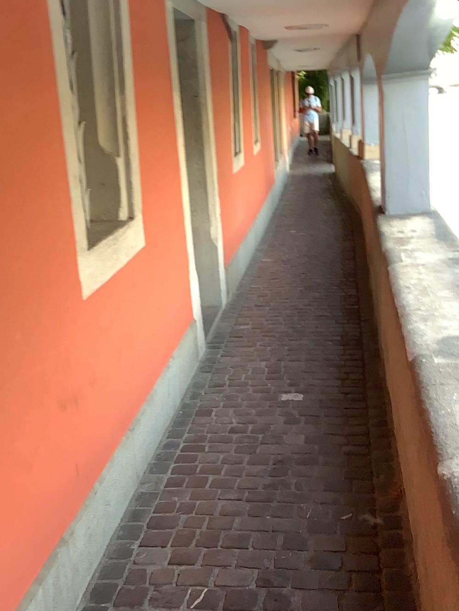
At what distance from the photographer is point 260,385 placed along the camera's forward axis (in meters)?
3.73

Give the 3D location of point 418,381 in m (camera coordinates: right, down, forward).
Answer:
(0.56, 0.22, 2.13)

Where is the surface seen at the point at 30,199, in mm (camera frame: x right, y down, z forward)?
(-532, -282, 1995)

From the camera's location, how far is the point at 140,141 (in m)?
3.21

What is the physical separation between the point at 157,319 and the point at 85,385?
3.50 ft

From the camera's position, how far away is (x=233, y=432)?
3207 millimetres

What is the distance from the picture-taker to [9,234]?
1.86 metres

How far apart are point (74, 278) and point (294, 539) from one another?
1.11m

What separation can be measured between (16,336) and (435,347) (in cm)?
127

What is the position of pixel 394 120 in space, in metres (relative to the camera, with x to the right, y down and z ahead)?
(1.05, -1.17, 4.67)

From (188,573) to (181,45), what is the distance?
10.3 feet

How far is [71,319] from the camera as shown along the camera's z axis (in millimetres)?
2281

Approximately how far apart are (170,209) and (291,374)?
3.44ft

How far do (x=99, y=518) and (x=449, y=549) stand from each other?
4.33 ft

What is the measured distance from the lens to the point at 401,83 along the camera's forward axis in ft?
15.1

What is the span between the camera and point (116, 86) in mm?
3013

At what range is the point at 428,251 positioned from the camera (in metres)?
3.53

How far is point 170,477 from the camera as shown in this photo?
112 inches
